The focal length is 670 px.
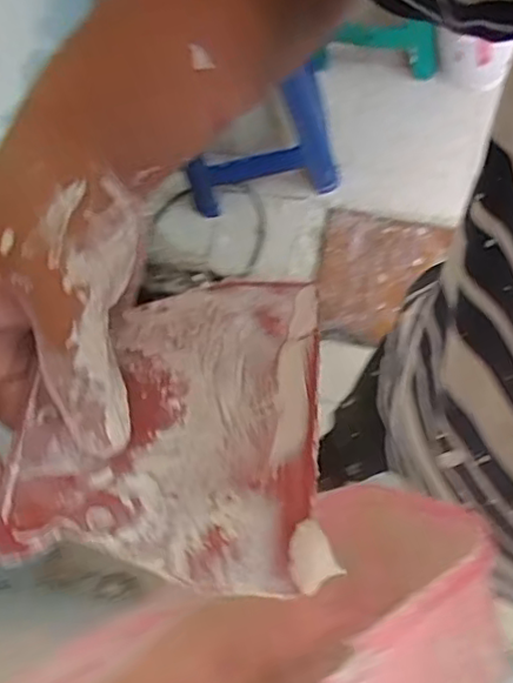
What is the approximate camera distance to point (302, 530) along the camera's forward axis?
0.739ft

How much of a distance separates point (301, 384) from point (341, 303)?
4.444ft

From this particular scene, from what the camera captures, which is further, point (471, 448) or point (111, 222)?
point (471, 448)

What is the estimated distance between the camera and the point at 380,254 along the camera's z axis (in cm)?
161.1

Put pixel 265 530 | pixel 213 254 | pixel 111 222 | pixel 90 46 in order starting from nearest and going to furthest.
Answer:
pixel 265 530, pixel 111 222, pixel 90 46, pixel 213 254

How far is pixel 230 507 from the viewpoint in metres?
0.235

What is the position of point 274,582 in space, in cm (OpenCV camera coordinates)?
(0.7, 8.3, 22.3)

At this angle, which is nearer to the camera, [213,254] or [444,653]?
[444,653]

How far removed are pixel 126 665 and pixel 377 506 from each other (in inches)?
5.21

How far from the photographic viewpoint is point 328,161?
1.635 m

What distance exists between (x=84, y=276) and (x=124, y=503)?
77 mm

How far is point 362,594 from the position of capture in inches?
12.41

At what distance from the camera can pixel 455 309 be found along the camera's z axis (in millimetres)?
344

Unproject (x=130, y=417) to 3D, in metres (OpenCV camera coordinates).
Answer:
(-0.043, 0.029, 0.252)

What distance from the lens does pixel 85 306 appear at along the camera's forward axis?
9.59 inches

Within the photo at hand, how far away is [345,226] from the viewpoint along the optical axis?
5.429 ft

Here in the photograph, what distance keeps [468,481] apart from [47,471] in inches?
9.65

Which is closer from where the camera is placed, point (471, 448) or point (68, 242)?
point (68, 242)

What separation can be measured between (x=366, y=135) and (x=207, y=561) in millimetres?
1529

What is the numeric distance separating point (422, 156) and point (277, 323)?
1.461 m

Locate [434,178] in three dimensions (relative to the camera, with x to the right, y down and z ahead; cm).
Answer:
(43.6, -38.4, 161.1)

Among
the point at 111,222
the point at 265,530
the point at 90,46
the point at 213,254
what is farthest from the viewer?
the point at 213,254

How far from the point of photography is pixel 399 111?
1.605 metres
